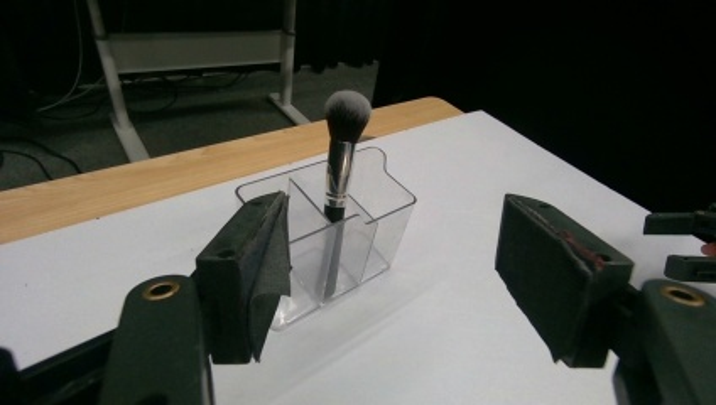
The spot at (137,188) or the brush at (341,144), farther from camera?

The spot at (137,188)

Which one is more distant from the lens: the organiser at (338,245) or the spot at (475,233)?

The spot at (475,233)

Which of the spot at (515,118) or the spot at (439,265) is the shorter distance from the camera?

The spot at (439,265)

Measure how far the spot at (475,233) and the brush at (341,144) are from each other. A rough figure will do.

220 mm

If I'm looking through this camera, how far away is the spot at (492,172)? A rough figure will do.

513 mm

